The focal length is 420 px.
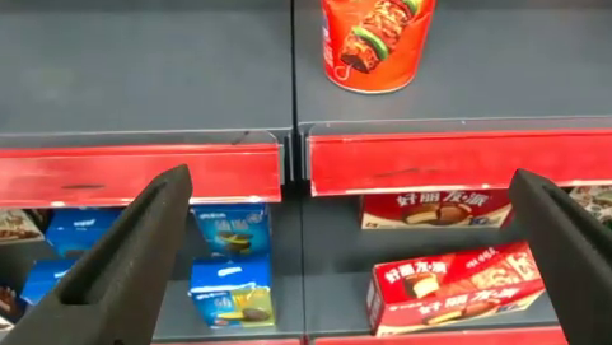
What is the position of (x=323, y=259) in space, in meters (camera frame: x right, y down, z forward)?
(0.029, 0.139, 0.660)

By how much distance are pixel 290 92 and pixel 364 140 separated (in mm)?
65

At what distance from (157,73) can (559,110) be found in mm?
294

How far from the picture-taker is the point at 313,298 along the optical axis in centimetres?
62.1

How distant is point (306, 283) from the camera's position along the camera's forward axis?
636 millimetres

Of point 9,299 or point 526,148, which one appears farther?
point 9,299

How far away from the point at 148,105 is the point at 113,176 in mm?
55

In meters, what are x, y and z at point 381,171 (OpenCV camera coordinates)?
(0.054, -0.001, 0.295)

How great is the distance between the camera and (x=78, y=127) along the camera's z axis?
0.934 ft

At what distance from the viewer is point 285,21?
0.350 metres

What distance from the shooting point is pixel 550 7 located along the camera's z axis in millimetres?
366

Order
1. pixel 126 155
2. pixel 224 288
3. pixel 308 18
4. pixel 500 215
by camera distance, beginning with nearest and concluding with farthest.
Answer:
1. pixel 126 155
2. pixel 308 18
3. pixel 224 288
4. pixel 500 215

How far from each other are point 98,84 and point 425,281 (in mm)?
420

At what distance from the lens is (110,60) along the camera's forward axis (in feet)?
1.061

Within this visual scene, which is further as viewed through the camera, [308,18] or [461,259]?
[461,259]

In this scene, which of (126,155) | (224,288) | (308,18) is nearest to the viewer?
(126,155)

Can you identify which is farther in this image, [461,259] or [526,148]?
[461,259]

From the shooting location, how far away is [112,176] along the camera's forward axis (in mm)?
297

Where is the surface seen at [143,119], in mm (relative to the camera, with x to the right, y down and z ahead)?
(-110, -36, 290)

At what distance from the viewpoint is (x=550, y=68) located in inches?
12.58

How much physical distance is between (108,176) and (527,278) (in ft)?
1.615

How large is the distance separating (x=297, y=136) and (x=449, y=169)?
0.367ft

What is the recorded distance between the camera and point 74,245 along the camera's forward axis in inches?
22.13
